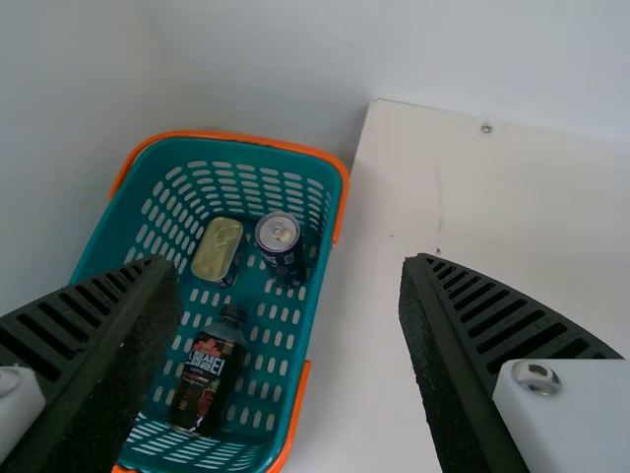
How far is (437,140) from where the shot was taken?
538mm

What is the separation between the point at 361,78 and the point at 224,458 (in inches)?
20.09

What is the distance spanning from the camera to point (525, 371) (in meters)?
0.067

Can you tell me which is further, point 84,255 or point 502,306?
point 84,255

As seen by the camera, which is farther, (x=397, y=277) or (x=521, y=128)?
(x=521, y=128)

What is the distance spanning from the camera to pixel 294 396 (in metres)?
0.342

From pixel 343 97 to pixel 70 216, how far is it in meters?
0.421

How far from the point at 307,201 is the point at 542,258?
31.2cm

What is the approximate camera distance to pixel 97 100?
0.501m

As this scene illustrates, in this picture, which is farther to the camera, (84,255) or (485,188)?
(485,188)

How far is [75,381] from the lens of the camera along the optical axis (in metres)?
0.071

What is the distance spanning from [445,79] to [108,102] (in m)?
0.457

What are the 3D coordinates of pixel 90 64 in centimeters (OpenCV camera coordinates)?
(-28.0, -20.6, 47.3)

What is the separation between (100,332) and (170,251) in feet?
1.643

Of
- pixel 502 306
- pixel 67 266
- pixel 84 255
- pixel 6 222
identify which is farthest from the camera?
pixel 67 266

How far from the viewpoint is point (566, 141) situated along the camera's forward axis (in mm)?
531

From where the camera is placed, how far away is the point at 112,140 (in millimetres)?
541

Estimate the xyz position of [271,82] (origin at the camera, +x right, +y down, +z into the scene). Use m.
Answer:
(-0.069, -0.232, 0.600)

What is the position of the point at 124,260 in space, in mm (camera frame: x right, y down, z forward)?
(-233, 37, 468)

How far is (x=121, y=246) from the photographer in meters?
0.458

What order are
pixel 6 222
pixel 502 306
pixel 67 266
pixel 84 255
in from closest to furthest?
pixel 502 306 < pixel 84 255 < pixel 6 222 < pixel 67 266

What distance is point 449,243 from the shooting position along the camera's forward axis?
0.471m

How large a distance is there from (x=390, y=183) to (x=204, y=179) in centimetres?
27.0
